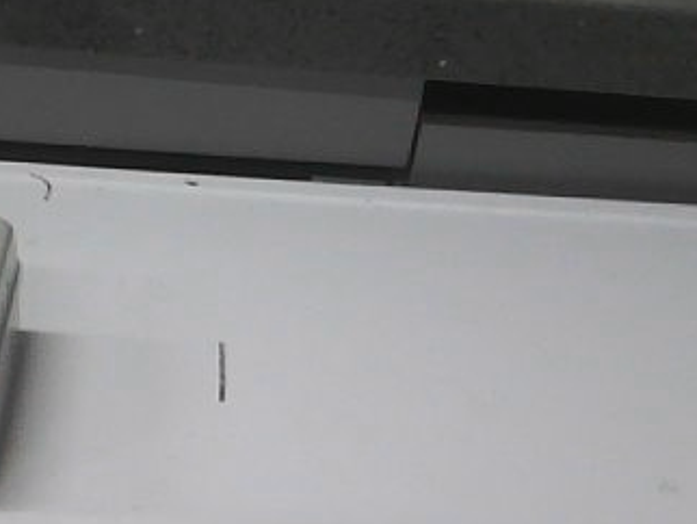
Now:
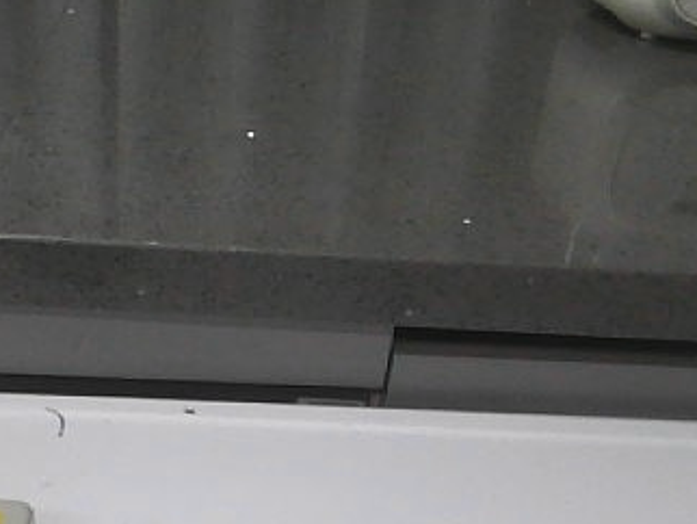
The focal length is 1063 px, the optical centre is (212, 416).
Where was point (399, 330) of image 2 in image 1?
[430, 87]
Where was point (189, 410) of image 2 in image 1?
[190, 182]
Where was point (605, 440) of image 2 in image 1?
[652, 223]
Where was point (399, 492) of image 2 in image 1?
[426, 262]
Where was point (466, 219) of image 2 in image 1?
out of view
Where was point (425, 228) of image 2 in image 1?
out of view
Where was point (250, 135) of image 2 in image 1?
out of view
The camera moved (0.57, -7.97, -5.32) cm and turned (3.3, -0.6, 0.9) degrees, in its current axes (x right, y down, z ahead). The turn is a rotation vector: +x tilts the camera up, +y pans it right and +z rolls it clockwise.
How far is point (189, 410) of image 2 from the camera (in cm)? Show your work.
Match in image 1: (190, 182)
Lens distortion: small
Without the rotation = (190, 182) rotated by (-3.3, 0.6, -0.9) degrees = (198, 246)
Parallax in y = 246 - 410 = -164 px
Pixels from centre = 246 - 416 = -170 px
Depth = (focal length · move down - pixels from centre · move ahead) / parallax = (1063 · (-7.97) - (-170) · (-5.32)) / (-164) = (-8472.11 - 904.4) / (-164) = -9376.51 / (-164) = 57.2 cm
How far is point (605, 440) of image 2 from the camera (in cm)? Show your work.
Match in image 1: (652, 223)
Lens distortion: small
Without the rotation = (652, 223) rotated by (-3.3, 0.6, -0.9) degrees = (658, 278)
Parallax in y = 278 - 440 = -162 px
Pixels from centre = 278 - 416 = -138 px
Depth = (focal length · move down - pixels from centre · move ahead) / parallax = (1063 · (-7.97) - (-138) · (-5.32)) / (-162) = (-8472.11 - 734.16) / (-162) = -9206.27 / (-162) = 56.8 cm
